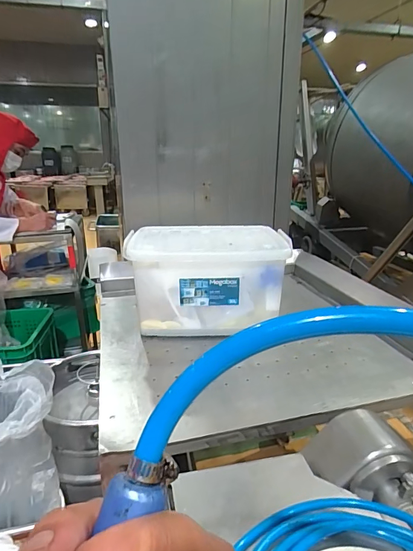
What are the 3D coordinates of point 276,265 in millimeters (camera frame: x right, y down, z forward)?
(179, -26, 943)

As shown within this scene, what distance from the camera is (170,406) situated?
0.154m

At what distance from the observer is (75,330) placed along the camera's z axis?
1758 millimetres

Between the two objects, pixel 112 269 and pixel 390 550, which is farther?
pixel 112 269

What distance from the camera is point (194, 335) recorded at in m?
1.018

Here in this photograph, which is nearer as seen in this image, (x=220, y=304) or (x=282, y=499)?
(x=282, y=499)

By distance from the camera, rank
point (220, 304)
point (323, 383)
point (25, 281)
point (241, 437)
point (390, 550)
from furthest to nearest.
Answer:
point (25, 281)
point (220, 304)
point (323, 383)
point (241, 437)
point (390, 550)

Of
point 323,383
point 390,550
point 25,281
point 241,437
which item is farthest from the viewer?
point 25,281

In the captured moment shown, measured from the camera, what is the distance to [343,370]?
89.7cm

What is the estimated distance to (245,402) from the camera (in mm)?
784

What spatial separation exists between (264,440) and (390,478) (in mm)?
332

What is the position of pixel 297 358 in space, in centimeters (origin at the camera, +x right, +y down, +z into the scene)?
(24.0, 21.9, 96.7)

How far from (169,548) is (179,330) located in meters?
0.888

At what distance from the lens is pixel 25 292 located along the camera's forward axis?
1560mm

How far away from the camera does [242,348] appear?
6.06 inches

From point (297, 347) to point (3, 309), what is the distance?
1.164m

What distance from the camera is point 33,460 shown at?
2.889 feet

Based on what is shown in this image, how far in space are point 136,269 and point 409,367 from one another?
0.714m

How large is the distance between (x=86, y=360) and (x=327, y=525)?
0.970 meters

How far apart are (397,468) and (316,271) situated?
0.971 metres

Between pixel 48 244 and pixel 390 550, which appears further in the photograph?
pixel 48 244

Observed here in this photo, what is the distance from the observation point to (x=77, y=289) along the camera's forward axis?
1.603 metres

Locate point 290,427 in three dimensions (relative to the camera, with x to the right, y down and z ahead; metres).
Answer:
(0.167, 0.303, 0.731)
